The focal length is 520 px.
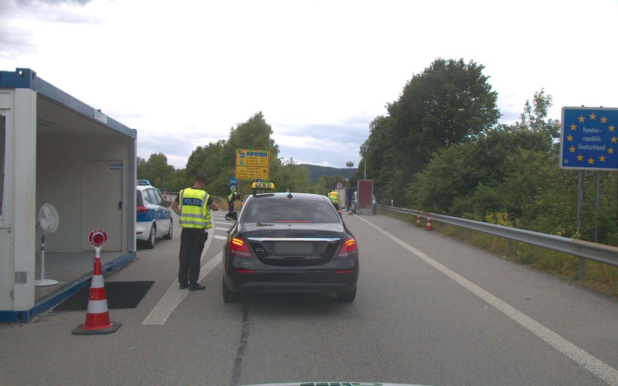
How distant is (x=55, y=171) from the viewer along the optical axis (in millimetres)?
11628

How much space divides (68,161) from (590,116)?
1258cm

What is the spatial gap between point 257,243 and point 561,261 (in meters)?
7.61

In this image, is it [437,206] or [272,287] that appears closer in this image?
[272,287]

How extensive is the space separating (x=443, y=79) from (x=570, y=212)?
2719 cm

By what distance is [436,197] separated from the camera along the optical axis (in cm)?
2549

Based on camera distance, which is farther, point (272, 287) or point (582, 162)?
point (582, 162)

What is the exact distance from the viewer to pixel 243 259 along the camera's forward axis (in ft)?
20.5

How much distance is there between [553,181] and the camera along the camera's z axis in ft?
62.0

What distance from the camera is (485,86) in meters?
41.8

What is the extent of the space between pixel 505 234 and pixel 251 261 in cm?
974

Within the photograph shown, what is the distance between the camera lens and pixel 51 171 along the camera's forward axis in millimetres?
11610

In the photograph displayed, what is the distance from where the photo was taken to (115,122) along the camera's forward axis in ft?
32.6

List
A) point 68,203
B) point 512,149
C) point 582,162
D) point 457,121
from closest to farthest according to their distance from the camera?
point 68,203
point 582,162
point 512,149
point 457,121

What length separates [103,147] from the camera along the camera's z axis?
38.6 feet

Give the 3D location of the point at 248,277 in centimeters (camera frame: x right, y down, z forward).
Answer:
(-78, 99, 617)

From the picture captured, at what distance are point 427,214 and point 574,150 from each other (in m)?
10.5

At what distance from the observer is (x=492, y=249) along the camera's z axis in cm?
1482

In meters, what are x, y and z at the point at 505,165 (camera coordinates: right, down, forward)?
(8.52, -1.02, 23.07)

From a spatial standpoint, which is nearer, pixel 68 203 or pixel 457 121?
pixel 68 203

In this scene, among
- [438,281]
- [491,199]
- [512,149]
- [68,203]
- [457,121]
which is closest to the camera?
[438,281]

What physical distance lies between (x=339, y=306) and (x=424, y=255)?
23.4ft

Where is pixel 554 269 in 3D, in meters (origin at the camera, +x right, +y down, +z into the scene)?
(5.03, 1.58, 10.89)
